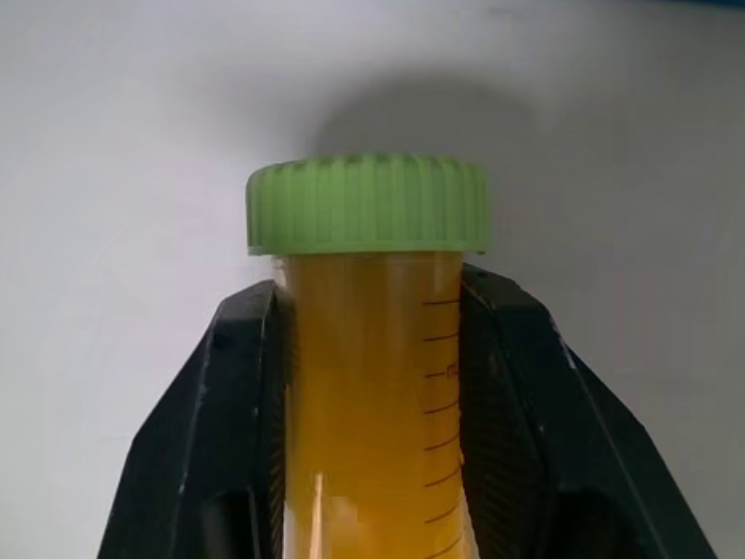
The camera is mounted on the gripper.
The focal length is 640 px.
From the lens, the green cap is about 8 centimeters away.
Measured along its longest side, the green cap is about 3 centimeters.
